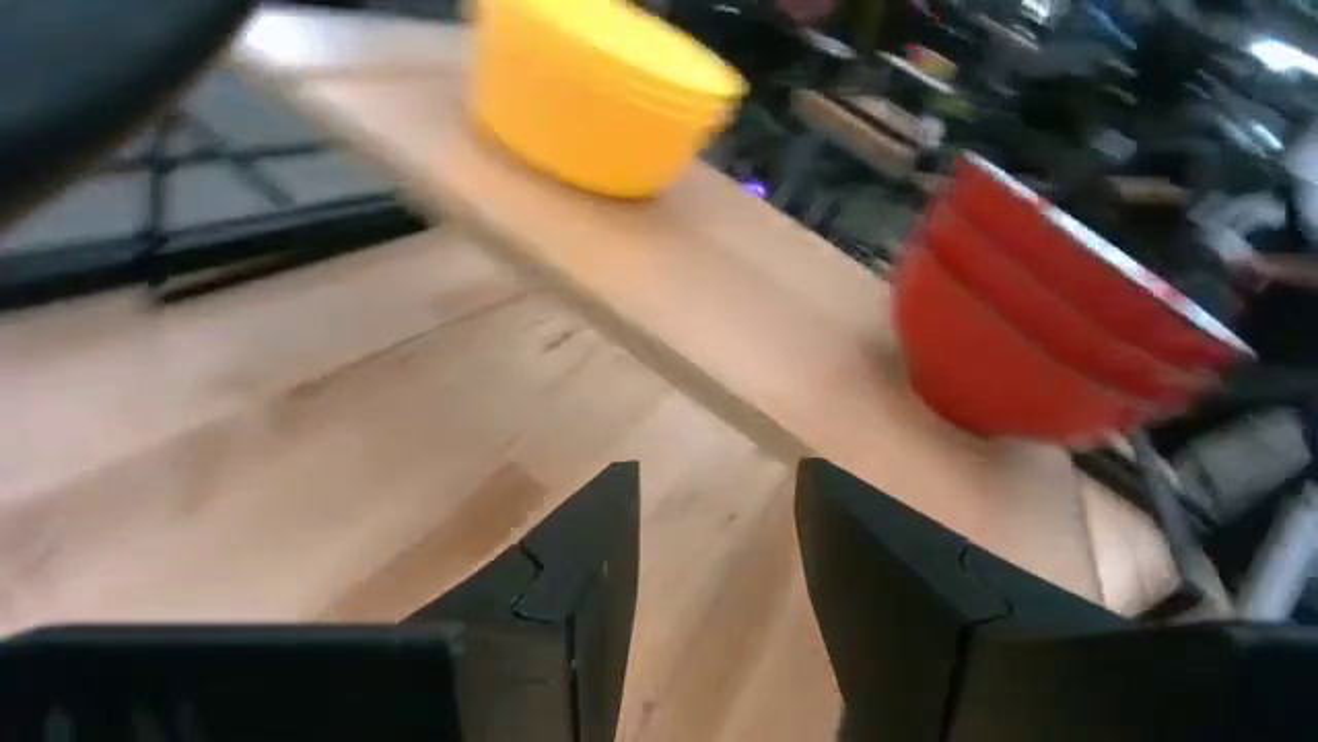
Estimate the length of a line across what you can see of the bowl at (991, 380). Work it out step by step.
Physical span: about 8.7 cm
Edge pixels: (895, 304), (1090, 442)
Span in the image = sqrt((1090 - 895)^2 + (442 - 304)^2) = 239 px
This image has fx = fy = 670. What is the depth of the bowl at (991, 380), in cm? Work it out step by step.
Depth = focal length * physical span / span in the image = 670 * 8.7 / 239 = 24.4 cm
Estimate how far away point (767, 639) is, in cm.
34.2
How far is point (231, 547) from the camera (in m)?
0.256
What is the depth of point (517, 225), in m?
0.235
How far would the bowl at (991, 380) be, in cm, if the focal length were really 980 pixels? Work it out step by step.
Depth = focal length * physical span / span in the image = 980 * 8.7 / 239 = 35.7 cm
